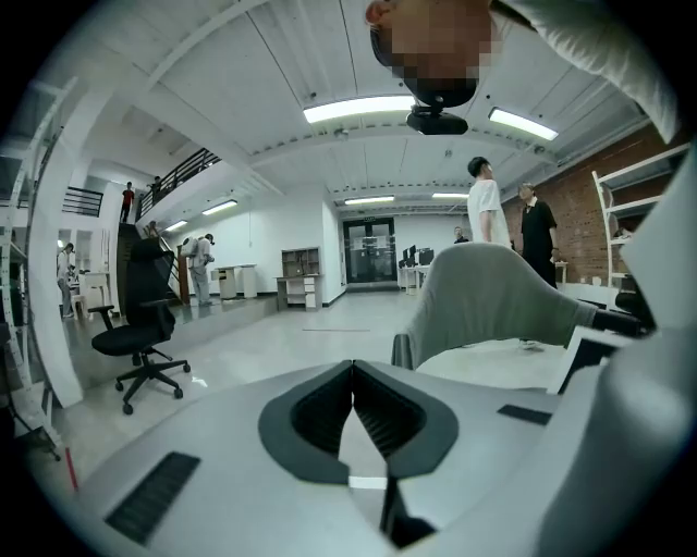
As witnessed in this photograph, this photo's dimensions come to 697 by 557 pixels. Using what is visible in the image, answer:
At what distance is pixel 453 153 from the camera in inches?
91.82

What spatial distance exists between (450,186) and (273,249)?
4.73m

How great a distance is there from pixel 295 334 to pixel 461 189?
503.2cm

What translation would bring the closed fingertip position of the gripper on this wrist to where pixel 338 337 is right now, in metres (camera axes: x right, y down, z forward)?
(-0.132, 0.634, 1.765)

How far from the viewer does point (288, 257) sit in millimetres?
3454

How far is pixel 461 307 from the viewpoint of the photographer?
35.8cm

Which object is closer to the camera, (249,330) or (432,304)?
(432,304)

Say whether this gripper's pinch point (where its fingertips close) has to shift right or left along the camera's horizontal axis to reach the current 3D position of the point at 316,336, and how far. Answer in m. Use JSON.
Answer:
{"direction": "left", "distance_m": 0.403}

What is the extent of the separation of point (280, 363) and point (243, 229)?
3.78 metres

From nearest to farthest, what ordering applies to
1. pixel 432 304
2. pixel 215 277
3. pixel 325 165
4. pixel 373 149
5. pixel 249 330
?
pixel 432 304, pixel 249 330, pixel 373 149, pixel 325 165, pixel 215 277

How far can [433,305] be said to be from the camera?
0.34 m

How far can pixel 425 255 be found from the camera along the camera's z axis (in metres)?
2.87

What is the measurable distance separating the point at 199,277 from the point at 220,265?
159.2 centimetres

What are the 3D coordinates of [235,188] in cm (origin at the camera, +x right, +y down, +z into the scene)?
(-262.7, -213.2, 308.3)

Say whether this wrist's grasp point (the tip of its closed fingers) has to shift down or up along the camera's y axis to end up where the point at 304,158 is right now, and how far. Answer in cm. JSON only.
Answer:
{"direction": "up", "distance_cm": 228.7}

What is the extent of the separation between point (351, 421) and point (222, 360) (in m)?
1.27

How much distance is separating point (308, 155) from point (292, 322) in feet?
9.59

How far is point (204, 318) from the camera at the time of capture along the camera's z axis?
1.63 m

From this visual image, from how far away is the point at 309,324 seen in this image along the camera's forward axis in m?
2.40

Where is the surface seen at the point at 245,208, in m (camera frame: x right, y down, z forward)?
(-2.672, -1.864, 3.646)

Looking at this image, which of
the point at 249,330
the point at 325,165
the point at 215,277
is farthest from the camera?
the point at 215,277

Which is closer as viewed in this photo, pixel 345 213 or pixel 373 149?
pixel 373 149

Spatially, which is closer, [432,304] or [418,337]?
[418,337]

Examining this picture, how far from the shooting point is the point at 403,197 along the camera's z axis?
4181 mm

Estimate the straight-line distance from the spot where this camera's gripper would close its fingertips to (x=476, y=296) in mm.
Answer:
403

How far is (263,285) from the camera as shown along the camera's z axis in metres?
3.65

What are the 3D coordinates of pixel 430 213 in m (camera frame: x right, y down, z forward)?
(2.443, -1.979, 4.394)
